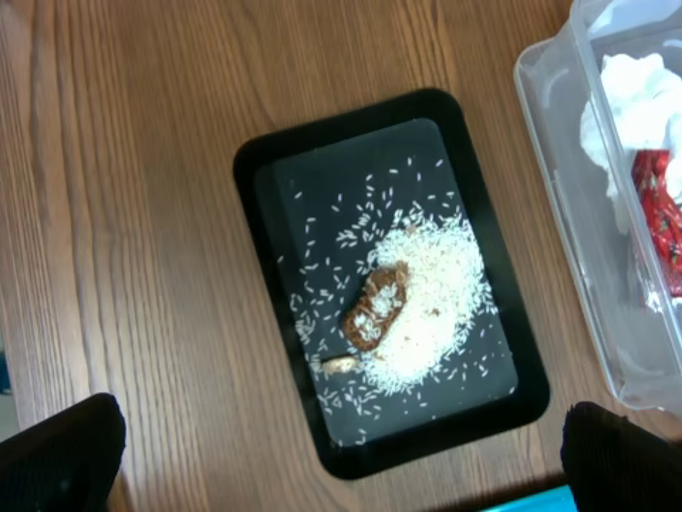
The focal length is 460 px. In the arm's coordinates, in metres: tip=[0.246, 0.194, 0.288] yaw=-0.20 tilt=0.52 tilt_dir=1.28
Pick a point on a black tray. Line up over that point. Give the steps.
Black tray: pixel (304, 164)
Where the gripper would land: (327, 318)
Gap right in the image ~ -0.020 m
Gap up in the image ~ 0.131 m
Image right, in the arm's axes = (cos(yaw), sin(yaw)) = (cos(-0.20), sin(-0.20)) = (0.980, -0.199)
Image up, in the arm's axes = (-sin(yaw), cos(yaw)) = (0.199, 0.980)
Move = gap right * image right + gap up * image up = -0.020 * (0.980, -0.199) + 0.131 * (0.199, 0.980) = (0.006, 0.132) m
New position = tip + move = (0.246, 0.194) + (0.006, 0.132) = (0.252, 0.326) m
Length of the move = sqrt(0.006**2 + 0.132**2) = 0.132 m
Lined up before the move (within 0.02 m)? 0.132 >= 0.02, so no
